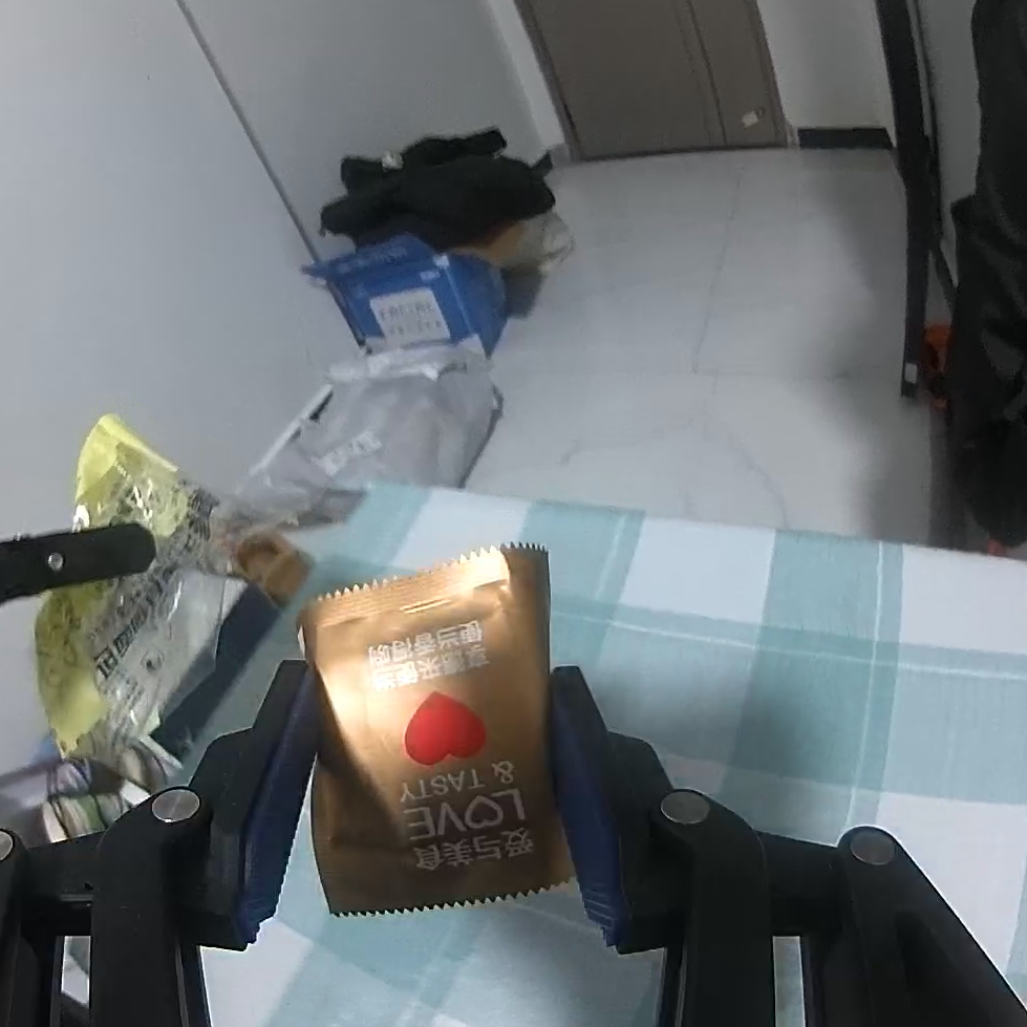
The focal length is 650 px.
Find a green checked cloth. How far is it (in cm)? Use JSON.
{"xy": [815, 683], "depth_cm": 24.4}
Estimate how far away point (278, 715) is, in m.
0.103
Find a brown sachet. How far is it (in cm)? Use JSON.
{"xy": [430, 787], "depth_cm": 11.1}
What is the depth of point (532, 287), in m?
1.536
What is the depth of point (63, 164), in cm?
79.9
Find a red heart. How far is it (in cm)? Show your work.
Pixel: (443, 730)
Endpoints: (412, 716), (474, 754)
Apparent size = √((474 - 412)² + (754 - 716)²) = 73 px
Real size ≈ 1.3 cm
Depth = focal length · real size / apparent size = 650 · 1.3 / 73 = 11.6 cm
